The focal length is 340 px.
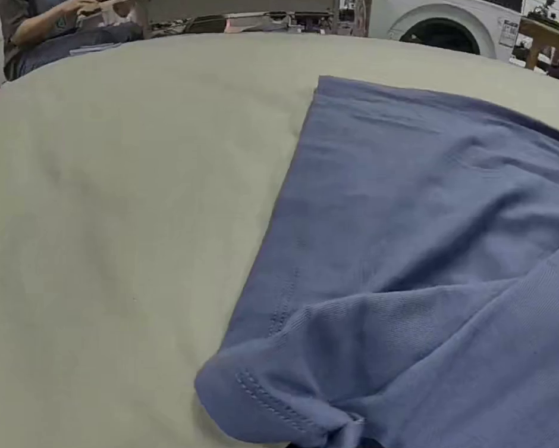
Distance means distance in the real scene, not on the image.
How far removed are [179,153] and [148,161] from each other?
0.023 meters

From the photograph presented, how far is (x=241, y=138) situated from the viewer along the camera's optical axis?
0.255 metres

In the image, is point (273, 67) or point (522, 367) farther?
point (273, 67)

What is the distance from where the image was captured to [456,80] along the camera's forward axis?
460mm

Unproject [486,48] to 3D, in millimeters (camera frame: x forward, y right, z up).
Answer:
(1075, 765, 740)

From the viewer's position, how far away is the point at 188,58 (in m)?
0.533

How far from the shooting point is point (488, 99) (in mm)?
389

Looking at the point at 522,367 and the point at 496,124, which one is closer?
the point at 522,367

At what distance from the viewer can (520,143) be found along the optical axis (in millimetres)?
278

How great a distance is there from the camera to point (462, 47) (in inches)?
43.69

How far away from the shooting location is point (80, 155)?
248mm

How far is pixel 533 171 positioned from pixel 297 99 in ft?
0.752

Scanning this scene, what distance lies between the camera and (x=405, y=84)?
392 millimetres

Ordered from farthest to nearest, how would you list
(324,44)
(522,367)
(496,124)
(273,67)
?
(324,44)
(273,67)
(496,124)
(522,367)

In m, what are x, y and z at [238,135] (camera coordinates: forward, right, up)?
(0.258, -0.032, 0.068)

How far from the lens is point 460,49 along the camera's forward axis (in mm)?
1114

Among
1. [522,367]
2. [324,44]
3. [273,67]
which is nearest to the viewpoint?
[522,367]

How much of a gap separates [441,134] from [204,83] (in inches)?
10.31

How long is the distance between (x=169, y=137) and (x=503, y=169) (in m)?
0.271

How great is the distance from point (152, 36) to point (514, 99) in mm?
1416

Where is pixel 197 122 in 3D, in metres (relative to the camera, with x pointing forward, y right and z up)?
(0.277, -0.069, 0.086)

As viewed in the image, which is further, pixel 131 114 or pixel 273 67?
pixel 273 67

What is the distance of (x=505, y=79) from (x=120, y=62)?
29.86 inches
